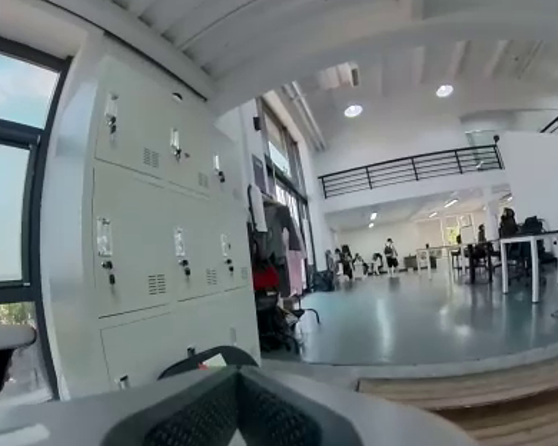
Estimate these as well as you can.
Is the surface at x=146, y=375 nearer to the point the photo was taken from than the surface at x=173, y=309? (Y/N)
Y
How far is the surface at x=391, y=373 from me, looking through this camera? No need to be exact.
1.2 meters
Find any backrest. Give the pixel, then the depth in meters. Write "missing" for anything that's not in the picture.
x=233, y=355, 0.6 meters
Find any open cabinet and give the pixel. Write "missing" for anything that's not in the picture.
missing
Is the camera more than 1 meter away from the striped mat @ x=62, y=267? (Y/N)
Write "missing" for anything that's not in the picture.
missing
